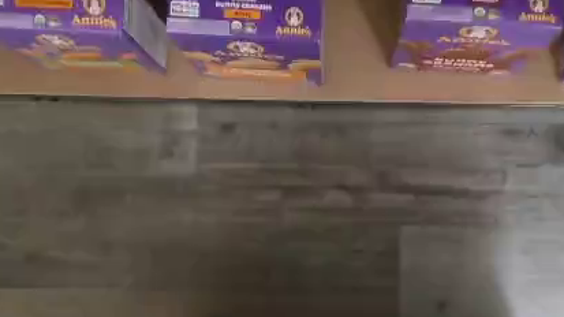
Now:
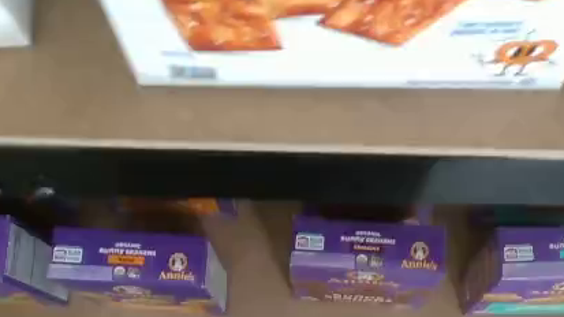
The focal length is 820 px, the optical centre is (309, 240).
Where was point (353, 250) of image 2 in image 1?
[471, 3]
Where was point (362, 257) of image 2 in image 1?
[480, 10]
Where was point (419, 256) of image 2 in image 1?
[539, 8]
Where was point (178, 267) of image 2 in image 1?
[294, 21]
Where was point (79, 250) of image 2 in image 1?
[196, 4]
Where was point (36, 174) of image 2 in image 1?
out of view
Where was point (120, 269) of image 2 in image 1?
[237, 24]
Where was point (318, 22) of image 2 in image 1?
out of view
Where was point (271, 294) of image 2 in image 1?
[366, 62]
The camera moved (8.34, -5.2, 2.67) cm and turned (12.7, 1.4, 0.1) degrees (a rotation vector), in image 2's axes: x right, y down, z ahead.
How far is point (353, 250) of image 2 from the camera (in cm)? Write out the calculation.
Same point in image 1: (471, 3)
Lens distortion: small
Without the rotation = (471, 3) rotated by (-12.7, -1.4, -0.1) degrees = (444, 191)
Shift in x = 444 − 353 = 91 px
Pixels from centre = 444 − 309 = 135 px
Depth = (focal length × move right − pixels from centre × move ahead) ÷ shift = (820 × 8.34 − 135 × 2.67) ÷ 91 = (6838.8 − 360.45) ÷ 91 = 6478.35 ÷ 91 = 71.2 cm
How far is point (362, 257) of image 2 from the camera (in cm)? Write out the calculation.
Same point in image 1: (480, 10)
Lens distortion: small
Without the rotation = (480, 10) rotated by (-12.7, -1.4, -0.1) degrees = (453, 198)
Shift in x = 453 − 362 = 91 px
Pixels from centre = 453 − 309 = 144 px
Depth = (focal length × move right − pixels from centre × move ahead) ÷ shift = (820 × 8.34 − 144 × 2.67) ÷ 91 = (6838.8 − 384.48) ÷ 91 = 6454.32 ÷ 91 = 70.9 cm
